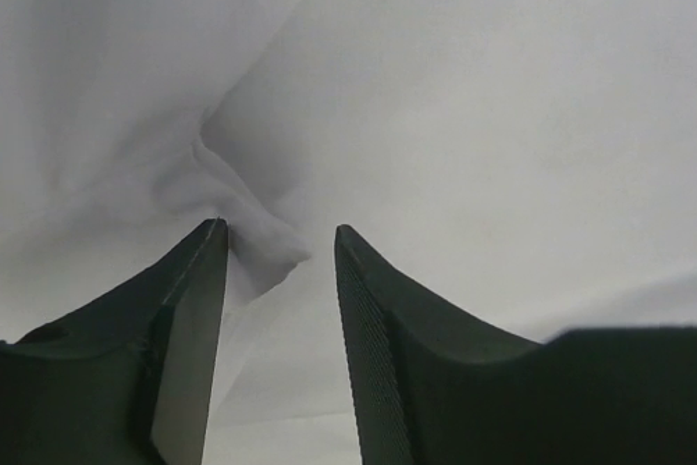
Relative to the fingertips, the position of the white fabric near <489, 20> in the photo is higher.
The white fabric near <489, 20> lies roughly 8.4 cm from the fingertips.
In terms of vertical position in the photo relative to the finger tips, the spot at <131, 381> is further down.
